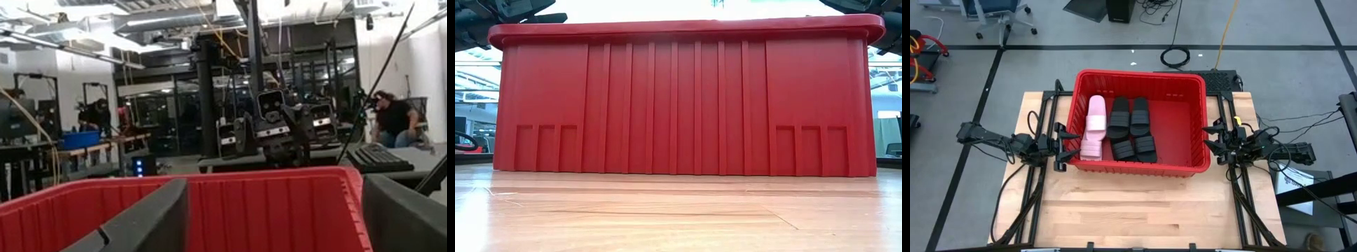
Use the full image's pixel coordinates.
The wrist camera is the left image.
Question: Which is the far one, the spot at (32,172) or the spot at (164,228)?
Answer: spot at (32,172)

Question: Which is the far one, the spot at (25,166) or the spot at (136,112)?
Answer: spot at (136,112)

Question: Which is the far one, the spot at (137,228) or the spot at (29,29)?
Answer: spot at (29,29)

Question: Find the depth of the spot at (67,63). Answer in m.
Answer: 6.47

